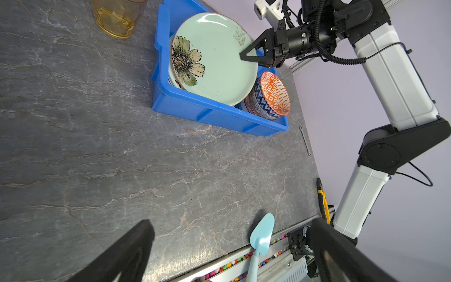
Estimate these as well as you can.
Operator: In the end effector's frame, what displacement reaches the green plate at (210,41)? Give it in m.
Robot: left by 0.036 metres / up by 0.110 metres / forward by 0.362 metres
